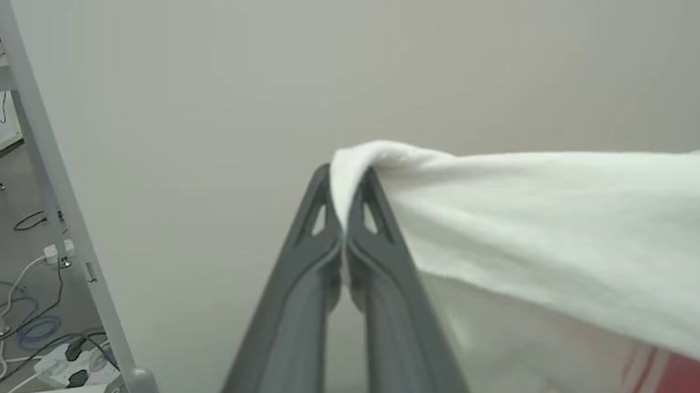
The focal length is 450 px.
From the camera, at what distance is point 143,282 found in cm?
66.2

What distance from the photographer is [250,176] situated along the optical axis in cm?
59.4

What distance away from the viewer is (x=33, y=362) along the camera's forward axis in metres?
1.086

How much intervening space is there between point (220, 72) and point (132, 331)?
0.443m

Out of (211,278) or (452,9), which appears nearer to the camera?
(452,9)

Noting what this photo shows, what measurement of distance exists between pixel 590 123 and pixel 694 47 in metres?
0.153

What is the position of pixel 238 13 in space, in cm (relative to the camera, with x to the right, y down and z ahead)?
(-13.1, -21.4, 49.7)

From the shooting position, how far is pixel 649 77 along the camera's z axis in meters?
0.568

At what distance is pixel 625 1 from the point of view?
1.713 ft

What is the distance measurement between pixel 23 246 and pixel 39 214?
9.91 inches

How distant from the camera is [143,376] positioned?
0.742m

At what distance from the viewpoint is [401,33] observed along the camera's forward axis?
521 mm

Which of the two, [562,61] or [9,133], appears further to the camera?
[9,133]

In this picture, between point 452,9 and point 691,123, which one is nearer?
point 452,9

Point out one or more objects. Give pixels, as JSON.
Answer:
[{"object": "garment", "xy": [568, 245]}]

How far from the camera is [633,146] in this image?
2.000ft

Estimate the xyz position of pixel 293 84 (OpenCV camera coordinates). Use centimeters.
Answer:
(-7.0, -13.8, 54.0)
